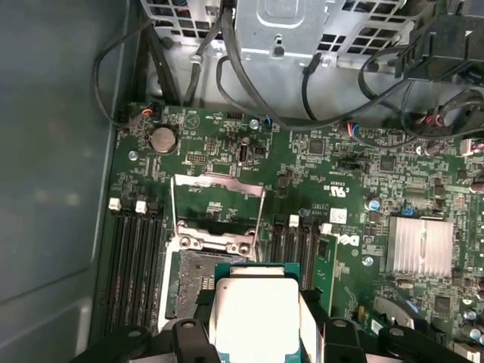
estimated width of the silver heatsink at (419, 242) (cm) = 5
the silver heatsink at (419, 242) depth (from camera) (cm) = 23
